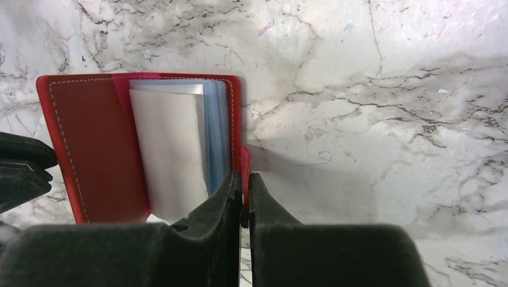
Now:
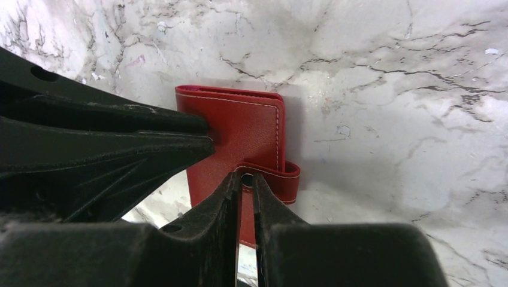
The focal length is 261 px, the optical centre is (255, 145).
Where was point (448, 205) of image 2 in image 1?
[416, 220]
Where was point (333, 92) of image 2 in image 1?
[315, 121]
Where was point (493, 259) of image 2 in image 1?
[454, 265]
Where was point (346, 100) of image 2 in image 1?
[327, 128]
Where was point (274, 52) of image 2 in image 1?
[261, 84]
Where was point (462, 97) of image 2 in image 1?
[422, 127]
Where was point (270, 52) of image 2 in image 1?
[257, 84]
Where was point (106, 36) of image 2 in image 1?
[83, 60]
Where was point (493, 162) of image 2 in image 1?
[449, 181]
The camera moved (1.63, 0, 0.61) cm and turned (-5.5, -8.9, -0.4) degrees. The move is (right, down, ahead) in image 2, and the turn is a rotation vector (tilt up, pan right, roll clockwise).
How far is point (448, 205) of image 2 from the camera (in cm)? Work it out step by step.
In image 1: (416, 220)
Lens distortion: small
Corrected for the turn = (416, 220) rotated by (5.5, 8.9, 0.4) degrees = (473, 202)
Disparity in x = 473 - 448 = 25 px
Pixels from centre = 473 - 255 = 218 px
Depth = (focal length · move right - pixels from centre · move ahead) / disparity = (261 · 1.63 - 218 · 0.61) / 25 = (425.43 - 132.98) / 25 = 292.45 / 25 = 11.7 cm
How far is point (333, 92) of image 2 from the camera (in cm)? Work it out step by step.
In image 1: (315, 121)
Lens distortion: small
Corrected for the turn = (315, 121) rotated by (5.5, 8.9, 0.4) degrees = (361, 94)
Disparity in x = 361 - 333 = 28 px
Pixels from centre = 361 - 255 = 106 px
Depth = (focal length · move right - pixels from centre · move ahead) / disparity = (261 · 1.63 - 106 · 0.61) / 28 = (425.43 - 64.66) / 28 = 360.77 / 28 = 12.9 cm
